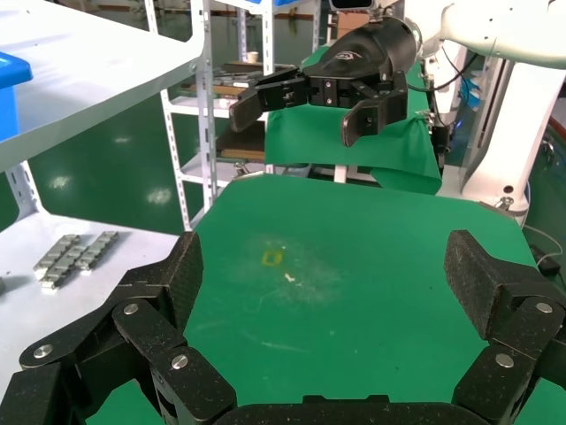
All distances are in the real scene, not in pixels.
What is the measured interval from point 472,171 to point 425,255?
4.602ft

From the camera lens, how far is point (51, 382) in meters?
0.084

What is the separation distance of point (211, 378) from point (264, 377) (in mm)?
405

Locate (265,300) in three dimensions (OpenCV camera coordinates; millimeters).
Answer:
(-25, 127, 555)

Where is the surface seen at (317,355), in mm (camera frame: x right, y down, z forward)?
(44, 180, 482)

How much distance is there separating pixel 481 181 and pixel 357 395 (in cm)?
168.3

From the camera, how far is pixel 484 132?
177.9 centimetres

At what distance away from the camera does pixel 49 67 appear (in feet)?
1.654

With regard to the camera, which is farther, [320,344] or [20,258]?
[20,258]

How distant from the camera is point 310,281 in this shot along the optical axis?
59.1 cm

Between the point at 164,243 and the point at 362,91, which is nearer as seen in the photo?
the point at 362,91

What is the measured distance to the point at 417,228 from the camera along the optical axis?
2.360 ft

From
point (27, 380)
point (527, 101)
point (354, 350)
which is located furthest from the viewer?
point (527, 101)

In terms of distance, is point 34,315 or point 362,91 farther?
point 34,315

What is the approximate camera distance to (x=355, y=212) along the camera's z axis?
75.6 cm

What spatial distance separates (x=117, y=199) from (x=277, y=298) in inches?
77.02

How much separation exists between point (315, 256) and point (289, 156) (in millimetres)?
865

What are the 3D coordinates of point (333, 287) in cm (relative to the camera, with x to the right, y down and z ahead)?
(7.8, 11.4, 58.3)

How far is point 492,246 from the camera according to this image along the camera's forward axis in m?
0.682

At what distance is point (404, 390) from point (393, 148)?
1027 mm

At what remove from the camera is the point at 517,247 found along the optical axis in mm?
681

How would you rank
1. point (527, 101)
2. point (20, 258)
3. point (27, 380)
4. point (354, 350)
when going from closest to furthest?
point (27, 380)
point (354, 350)
point (20, 258)
point (527, 101)

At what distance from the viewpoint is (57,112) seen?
37.9 centimetres
